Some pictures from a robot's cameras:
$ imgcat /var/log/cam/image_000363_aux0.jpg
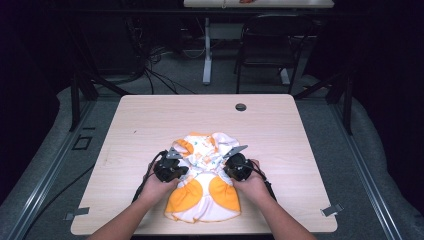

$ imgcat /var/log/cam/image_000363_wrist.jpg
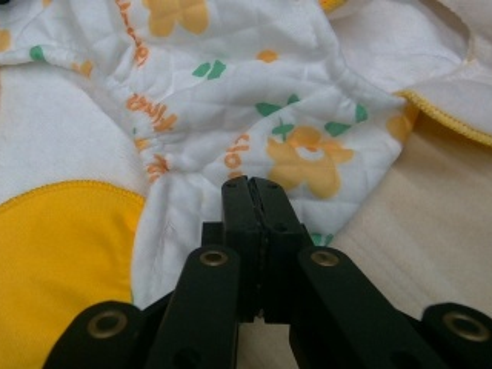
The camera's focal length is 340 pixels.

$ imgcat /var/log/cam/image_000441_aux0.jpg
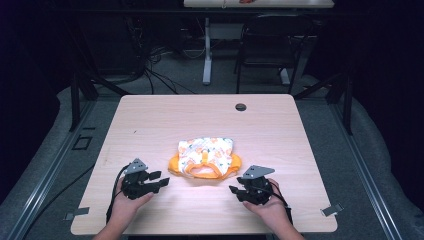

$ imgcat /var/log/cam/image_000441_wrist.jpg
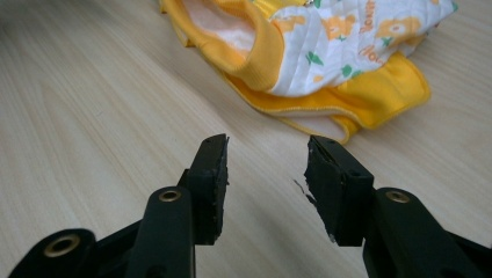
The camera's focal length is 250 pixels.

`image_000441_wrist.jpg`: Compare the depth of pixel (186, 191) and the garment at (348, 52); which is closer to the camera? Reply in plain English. In the comparison between pixel (186, 191) and the garment at (348, 52), the closer to the camera is pixel (186, 191).
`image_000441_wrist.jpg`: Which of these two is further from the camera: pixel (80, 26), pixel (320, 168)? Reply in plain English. For pixel (80, 26) versus pixel (320, 168), the deeper object is pixel (80, 26).
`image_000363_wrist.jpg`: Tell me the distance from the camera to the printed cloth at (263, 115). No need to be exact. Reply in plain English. From where the picture was taken, the printed cloth at (263, 115) is about 10 cm away.
